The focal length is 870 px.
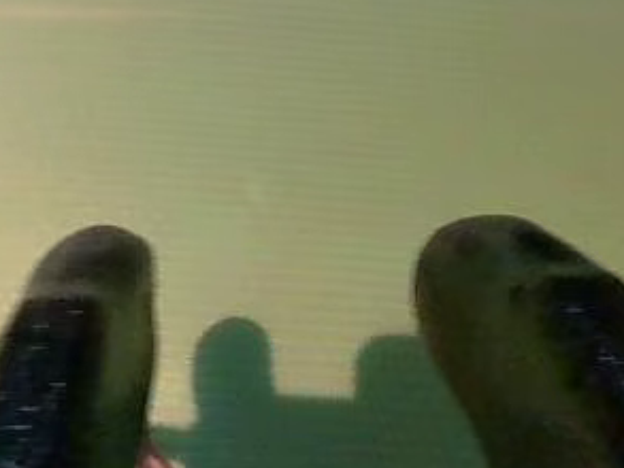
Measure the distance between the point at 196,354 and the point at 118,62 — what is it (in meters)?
0.074

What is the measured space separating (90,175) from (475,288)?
11.1cm

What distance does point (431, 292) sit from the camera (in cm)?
11.1

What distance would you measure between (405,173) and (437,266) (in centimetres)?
8.2

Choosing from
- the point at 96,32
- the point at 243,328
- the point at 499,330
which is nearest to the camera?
the point at 499,330

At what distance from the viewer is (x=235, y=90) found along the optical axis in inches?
7.70

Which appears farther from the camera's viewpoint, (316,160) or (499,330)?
(316,160)

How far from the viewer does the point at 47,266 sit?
85 millimetres

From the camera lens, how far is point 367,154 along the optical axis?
191 mm

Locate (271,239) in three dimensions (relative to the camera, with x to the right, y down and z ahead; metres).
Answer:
(-0.009, 0.001, 0.179)

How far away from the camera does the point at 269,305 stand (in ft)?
0.564

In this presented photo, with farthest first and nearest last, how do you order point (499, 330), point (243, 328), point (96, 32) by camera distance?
point (96, 32) → point (243, 328) → point (499, 330)

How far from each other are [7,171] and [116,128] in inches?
1.00

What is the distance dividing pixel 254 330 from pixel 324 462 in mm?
28

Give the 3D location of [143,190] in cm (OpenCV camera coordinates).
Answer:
(-3.6, -0.9, 18.1)

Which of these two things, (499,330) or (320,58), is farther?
(320,58)

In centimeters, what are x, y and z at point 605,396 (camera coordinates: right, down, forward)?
(2.3, 1.3, 7.0)

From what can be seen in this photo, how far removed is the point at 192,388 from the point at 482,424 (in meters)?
0.080

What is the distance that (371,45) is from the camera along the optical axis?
0.206m

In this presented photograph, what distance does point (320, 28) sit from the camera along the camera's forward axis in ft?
0.678

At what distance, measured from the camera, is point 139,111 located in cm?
19.0

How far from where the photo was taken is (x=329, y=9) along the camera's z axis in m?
0.209
